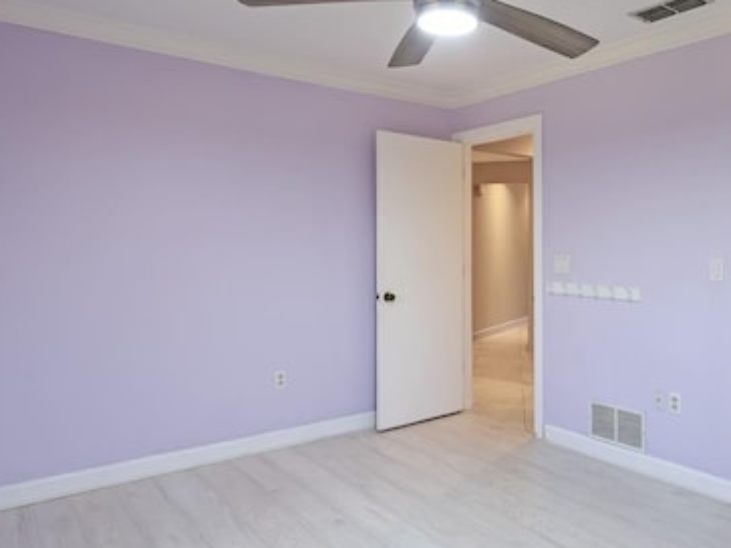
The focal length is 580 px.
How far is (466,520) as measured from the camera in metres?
2.75

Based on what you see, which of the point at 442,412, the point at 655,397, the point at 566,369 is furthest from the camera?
the point at 442,412

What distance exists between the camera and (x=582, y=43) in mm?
2028

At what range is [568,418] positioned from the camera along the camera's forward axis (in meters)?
3.61

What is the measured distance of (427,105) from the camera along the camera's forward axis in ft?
14.5

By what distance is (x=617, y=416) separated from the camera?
3.28 metres

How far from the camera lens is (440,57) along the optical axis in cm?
353

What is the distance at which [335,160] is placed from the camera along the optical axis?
4.05 metres

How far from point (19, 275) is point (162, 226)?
2.28 ft

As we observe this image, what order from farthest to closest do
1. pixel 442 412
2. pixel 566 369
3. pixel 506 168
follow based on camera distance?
1. pixel 506 168
2. pixel 442 412
3. pixel 566 369

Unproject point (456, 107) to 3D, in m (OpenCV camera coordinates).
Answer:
(0.73, -1.31, 4.49)

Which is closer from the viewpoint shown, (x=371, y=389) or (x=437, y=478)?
(x=437, y=478)

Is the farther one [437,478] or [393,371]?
[393,371]

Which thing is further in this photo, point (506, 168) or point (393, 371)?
point (506, 168)

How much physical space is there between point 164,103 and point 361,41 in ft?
3.82

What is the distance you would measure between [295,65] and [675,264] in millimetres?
2612

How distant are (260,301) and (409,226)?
3.74 feet

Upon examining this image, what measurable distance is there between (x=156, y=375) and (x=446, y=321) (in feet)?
6.41

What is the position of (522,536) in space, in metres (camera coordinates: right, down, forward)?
(0.71, 1.17, 2.56)

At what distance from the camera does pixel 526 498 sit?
2936mm

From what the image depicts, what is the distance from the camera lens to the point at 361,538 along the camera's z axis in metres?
2.66

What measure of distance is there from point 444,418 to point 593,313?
146 cm

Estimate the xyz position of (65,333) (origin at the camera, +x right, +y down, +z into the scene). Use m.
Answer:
(-1.50, 0.30, 3.29)
